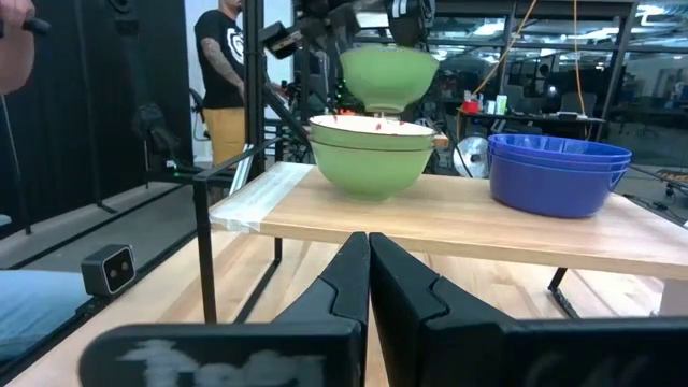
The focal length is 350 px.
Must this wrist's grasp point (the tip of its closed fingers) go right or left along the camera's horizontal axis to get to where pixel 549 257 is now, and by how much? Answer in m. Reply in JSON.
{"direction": "right", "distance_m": 0.138}

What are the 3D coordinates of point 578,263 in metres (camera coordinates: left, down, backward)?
(-0.169, 0.050, -0.249)

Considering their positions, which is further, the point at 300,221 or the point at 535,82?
the point at 535,82

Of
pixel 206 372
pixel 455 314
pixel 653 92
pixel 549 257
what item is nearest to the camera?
pixel 206 372

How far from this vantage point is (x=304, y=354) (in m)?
0.03

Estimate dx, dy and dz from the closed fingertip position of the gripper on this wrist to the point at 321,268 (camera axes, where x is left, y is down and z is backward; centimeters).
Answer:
(4.1, 8.4, -37.8)

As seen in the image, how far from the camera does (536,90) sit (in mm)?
3174

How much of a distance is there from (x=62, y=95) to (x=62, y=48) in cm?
23.7

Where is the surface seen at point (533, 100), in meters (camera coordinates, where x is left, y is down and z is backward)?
(-1.750, -0.865, -3.195)

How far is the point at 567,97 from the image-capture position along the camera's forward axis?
3.16 metres

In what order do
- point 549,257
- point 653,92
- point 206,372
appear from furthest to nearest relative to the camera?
point 653,92
point 549,257
point 206,372

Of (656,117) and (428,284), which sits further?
(656,117)

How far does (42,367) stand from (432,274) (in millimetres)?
404

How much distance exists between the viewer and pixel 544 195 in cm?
29.5

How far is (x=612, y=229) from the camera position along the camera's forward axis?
0.29 m

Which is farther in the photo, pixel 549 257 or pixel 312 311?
pixel 549 257

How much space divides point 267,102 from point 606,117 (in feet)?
11.81

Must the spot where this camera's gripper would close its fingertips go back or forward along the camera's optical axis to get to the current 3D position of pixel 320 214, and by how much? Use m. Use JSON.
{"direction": "forward", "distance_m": 0.186}

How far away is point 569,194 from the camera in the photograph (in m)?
0.29

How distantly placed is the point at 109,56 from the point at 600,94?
387.9cm

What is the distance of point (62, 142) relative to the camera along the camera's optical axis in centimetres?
186.7

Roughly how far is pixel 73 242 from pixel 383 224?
1999 mm

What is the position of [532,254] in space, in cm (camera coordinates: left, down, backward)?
(-13.7, 4.3, -25.2)

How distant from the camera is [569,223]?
0.30 meters

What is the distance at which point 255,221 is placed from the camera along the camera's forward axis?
272 mm

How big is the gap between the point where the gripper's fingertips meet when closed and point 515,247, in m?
0.18

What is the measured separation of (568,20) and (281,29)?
349.1cm
